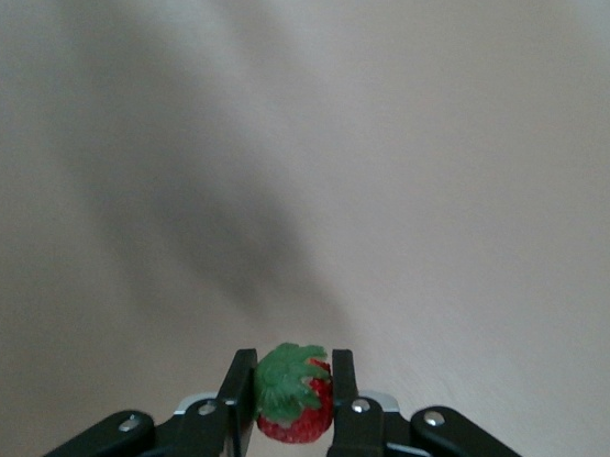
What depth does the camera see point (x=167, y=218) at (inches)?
10.2
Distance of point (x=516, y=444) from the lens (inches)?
9.1
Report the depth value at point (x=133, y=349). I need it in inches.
9.8
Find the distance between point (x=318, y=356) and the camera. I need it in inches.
5.9
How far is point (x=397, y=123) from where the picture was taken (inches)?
10.4
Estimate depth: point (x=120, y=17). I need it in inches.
11.2
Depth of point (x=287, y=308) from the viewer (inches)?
9.8
